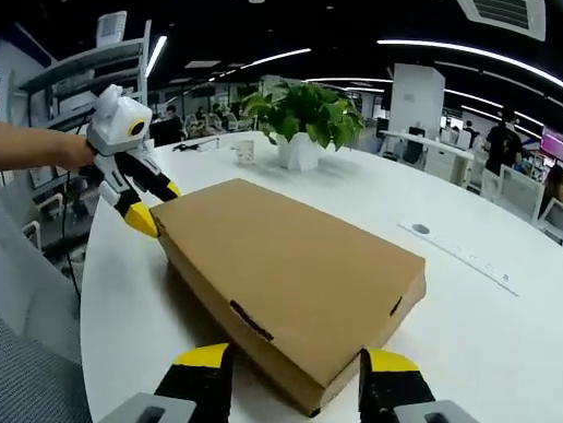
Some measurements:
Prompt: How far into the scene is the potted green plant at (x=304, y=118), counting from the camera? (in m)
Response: 0.627 m or so.

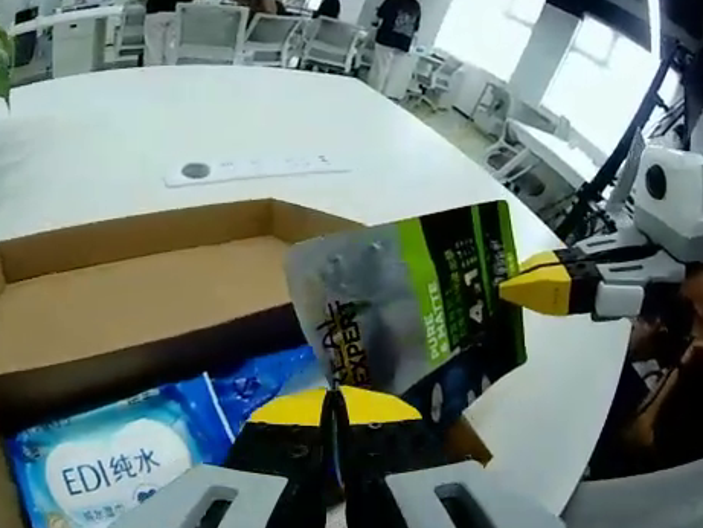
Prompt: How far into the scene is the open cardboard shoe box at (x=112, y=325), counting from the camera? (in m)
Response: 0.151 m or so.

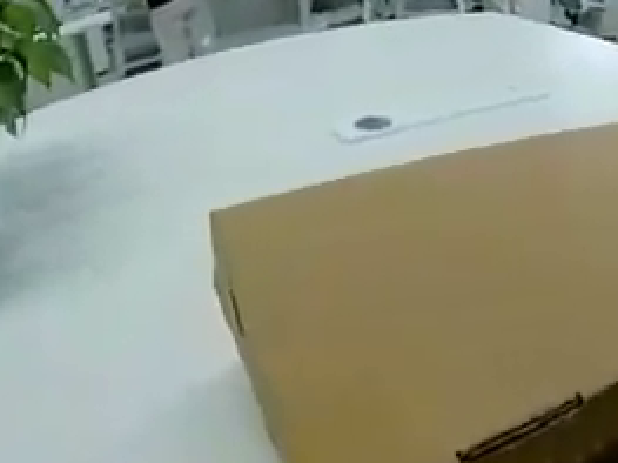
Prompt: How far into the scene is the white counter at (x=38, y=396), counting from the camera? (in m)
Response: 0.266 m or so.

